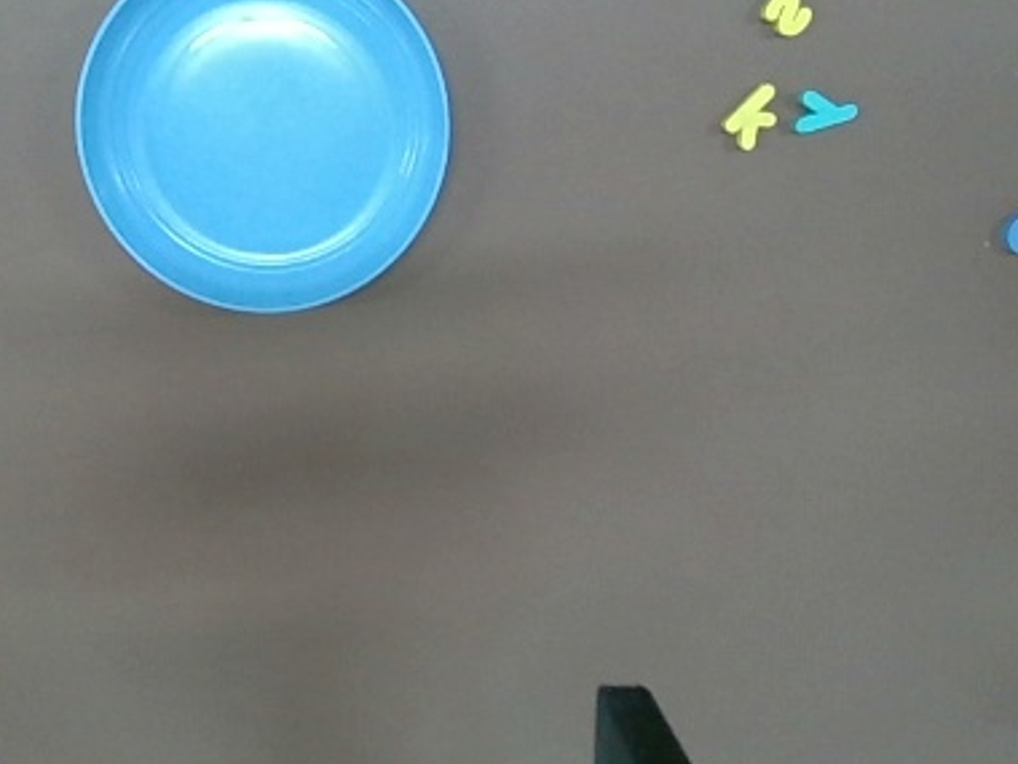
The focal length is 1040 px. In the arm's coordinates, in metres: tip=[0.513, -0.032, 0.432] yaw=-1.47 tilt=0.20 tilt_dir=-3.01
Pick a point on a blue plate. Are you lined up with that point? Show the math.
Blue plate: at (263, 124)
Where the gripper would land: (334, 207)
Gap right in the picture ≈ -0.037 m
Gap up in the picture ≈ 0.046 m
Picture right, in the arm's axes = (cos(yaw), sin(yaw)) = (cos(-1.47), sin(-1.47)) = (0.101, -0.995)
Picture up, in the arm's axes = (-sin(yaw), cos(yaw)) = (0.995, 0.101)
Move = gap right × picture right + gap up × picture up = -0.037 × (0.101, -0.995) + 0.046 × (0.995, 0.101) = (0.042, 0.041) m
Target = tip + move = (0.513, -0.032) + (0.042, 0.041) = (0.555, 0.009) m
Length of the move = √(0.042² + 0.041²) = 0.059 m
Lined up (within 0.02 m)? 0.059 ≥ 0.02, so no
